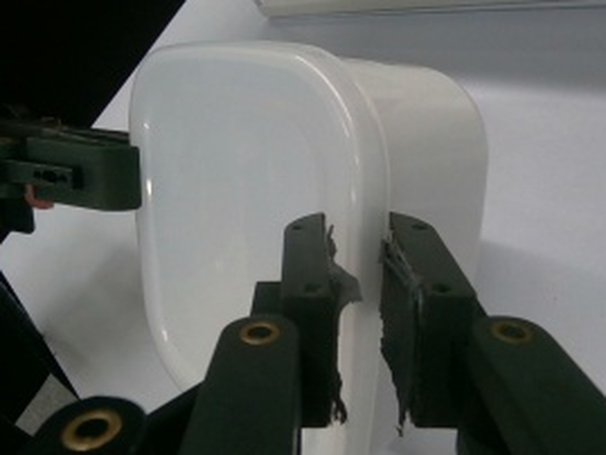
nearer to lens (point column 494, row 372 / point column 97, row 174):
point column 494, row 372
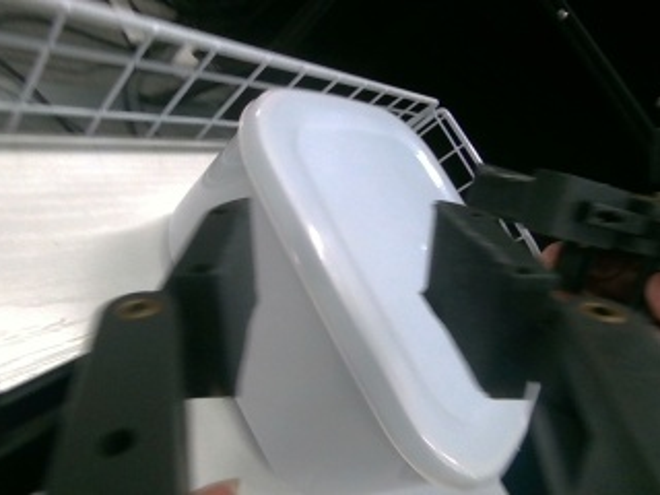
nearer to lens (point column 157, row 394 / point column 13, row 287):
point column 157, row 394
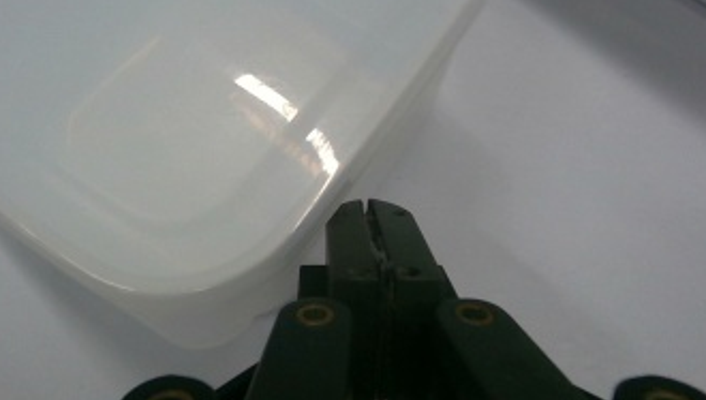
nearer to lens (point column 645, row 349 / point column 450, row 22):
point column 645, row 349
